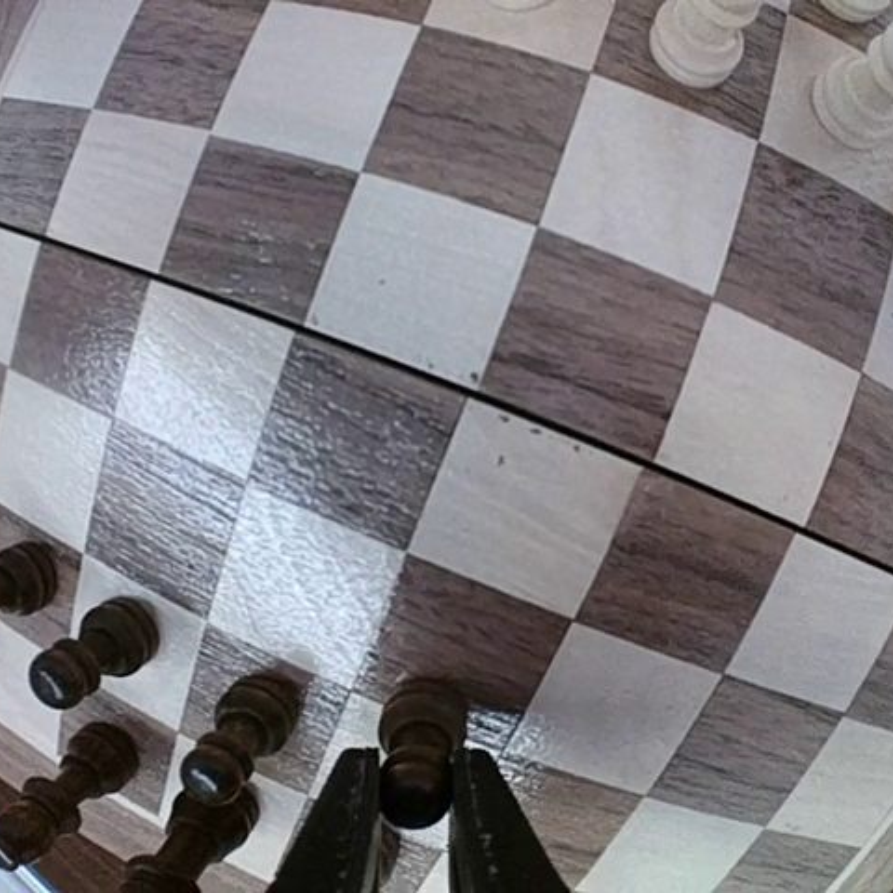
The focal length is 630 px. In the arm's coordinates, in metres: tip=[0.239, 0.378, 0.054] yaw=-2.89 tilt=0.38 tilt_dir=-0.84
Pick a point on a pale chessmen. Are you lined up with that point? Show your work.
Pale chessmen: pixel (696, 38)
Where the gripper would land: (415, 779)
Error right in the image ≈ 0.047 m
Error up in the image ≈ 0.117 m
Image right, in the arm's axes = (cos(yaw), sin(yaw)) = (cos(-2.89), sin(-2.89)) = (-0.969, -0.249)
Image up, in the arm's axes = (-sin(yaw), cos(yaw)) = (0.249, -0.969)
Move = error right · image right + error up · image up = 0.047 · (-0.969, -0.249) + 0.117 · (0.249, -0.969) = (-0.016, -0.125) m
Goal = tip + move = (0.239, 0.378) + (-0.016, -0.125) = (0.223, 0.253) m
Length of the move = √((-0.016)² + (-0.125)²) = 0.126 m
Lined up (within 0.02 m)? 0.126 ≥ 0.02, so no
